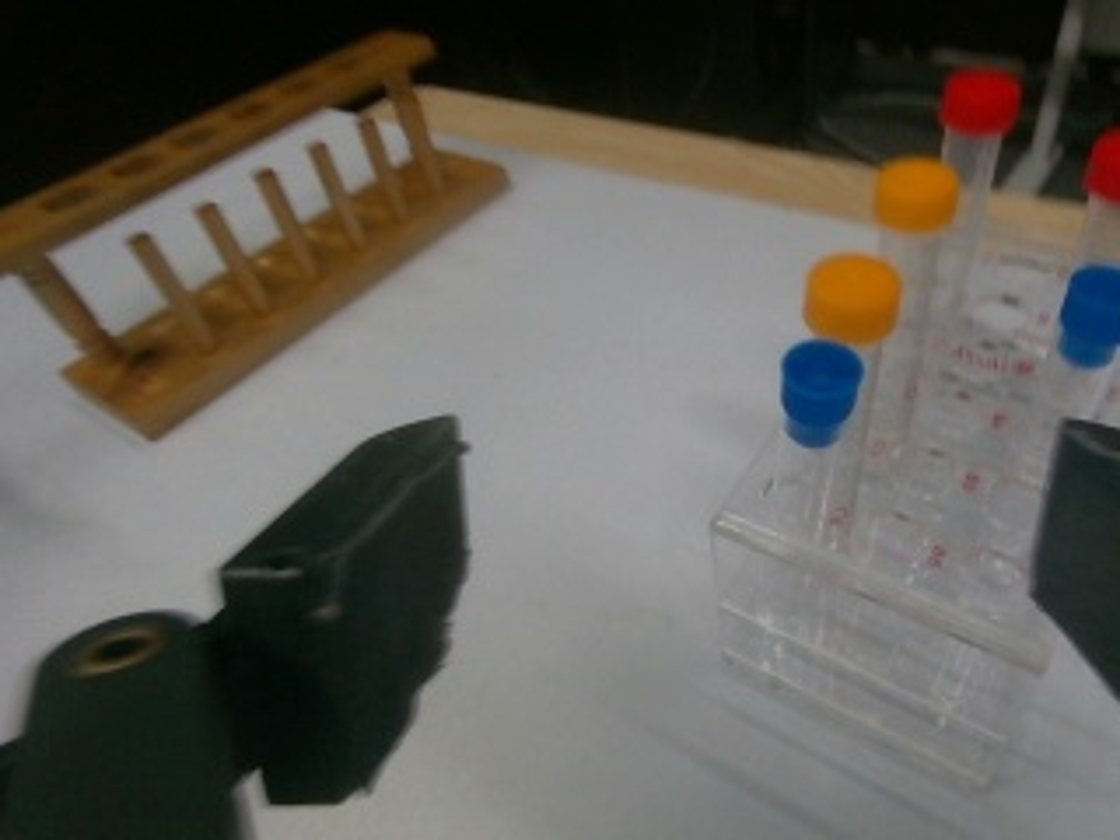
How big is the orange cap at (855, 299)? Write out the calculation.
True span ~ 2.0 cm
Edge pixels: (807, 287), (898, 310)
Apparent span = sqrt((898 - 807)**2 + (310 - 287)**2) = 94 px
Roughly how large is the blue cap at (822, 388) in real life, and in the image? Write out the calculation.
True span ~ 2.3 cm
Edge pixels: (822, 341), (822, 446)
Apparent span = 446 - 341 = 105 px
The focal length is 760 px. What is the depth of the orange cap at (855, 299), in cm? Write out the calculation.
Distance = focal length * true span / apparent span = 760 * 2.0 / 94 = 16.2 cm
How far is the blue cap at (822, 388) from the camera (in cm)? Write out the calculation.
Distance = focal length * true span / apparent span = 760 * 2.3 / 105 = 16.6 cm
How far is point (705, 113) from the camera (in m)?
1.56
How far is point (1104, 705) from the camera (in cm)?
21.6
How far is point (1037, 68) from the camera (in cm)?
185.3
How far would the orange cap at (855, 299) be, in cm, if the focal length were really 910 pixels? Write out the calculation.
Distance = focal length * true span / apparent span = 910 * 2.0 / 94 = 19.4 cm
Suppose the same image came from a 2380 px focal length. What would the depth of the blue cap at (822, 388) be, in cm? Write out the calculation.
Distance = focal length * true span / apparent span = 2380 * 2.3 / 105 = 52.1 cm
